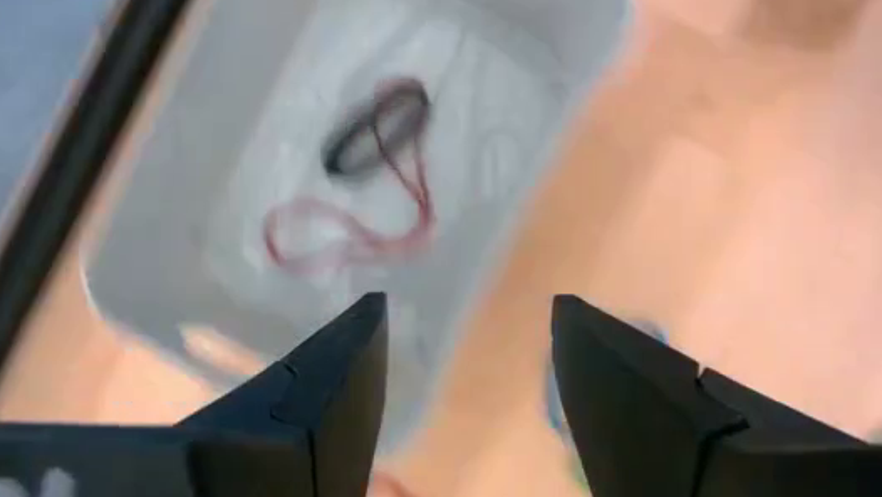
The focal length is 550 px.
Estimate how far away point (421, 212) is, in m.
0.26
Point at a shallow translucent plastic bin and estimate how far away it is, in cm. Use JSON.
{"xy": [357, 0], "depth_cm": 26.1}
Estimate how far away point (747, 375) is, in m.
0.25
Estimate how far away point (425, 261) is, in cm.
26.2
